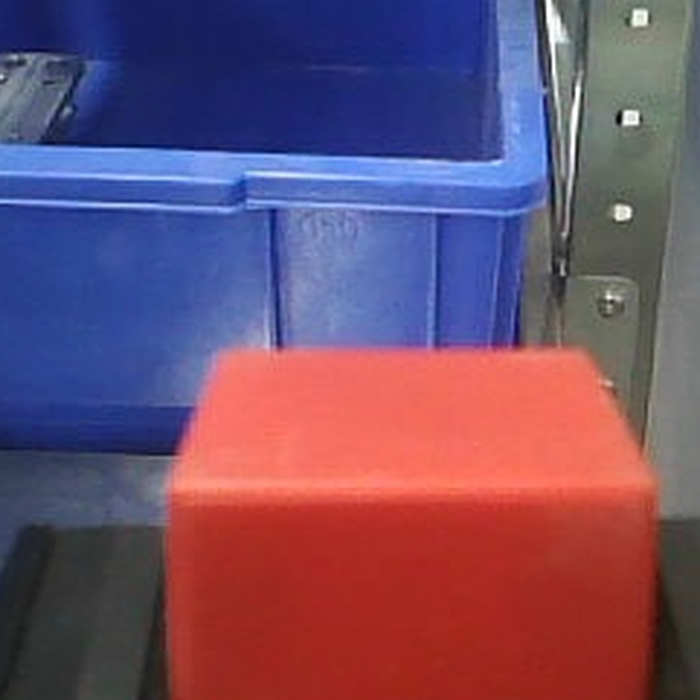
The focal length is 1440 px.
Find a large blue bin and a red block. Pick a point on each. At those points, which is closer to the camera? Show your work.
Large blue bin: at (27, 280), depth ≈ 56.7 cm
Red block: at (413, 541), depth ≈ 9.6 cm
Comparison: 9.6 < 56.7
Closer to the camera: red block
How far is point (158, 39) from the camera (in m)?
0.970
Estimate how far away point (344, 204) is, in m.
0.533
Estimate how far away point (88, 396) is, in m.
0.597
